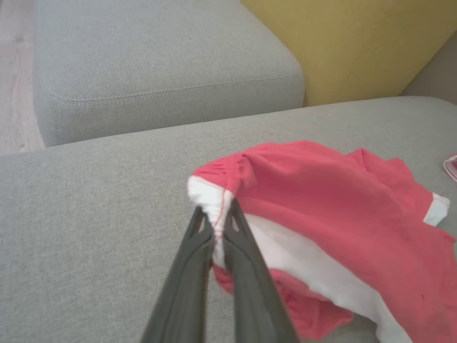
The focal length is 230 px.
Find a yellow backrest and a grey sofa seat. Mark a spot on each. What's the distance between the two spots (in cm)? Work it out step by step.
Yellow backrest: at (362, 43), depth ≈ 46.9 cm
Grey sofa seat: at (148, 65), depth ≈ 41.0 cm
Gap in the image plane ≈ 42.9 cm
Depth gap = 46.9 − 41.0 = 5.9 cm
Straight-line distance = √(gap in the image plane² + depth gap²) = √(42.9² + 5.9²) = 43.3 cm
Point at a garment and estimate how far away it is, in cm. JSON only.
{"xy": [337, 207], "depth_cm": 13.3}
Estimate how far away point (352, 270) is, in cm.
13.3
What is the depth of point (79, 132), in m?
0.382
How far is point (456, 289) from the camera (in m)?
0.202
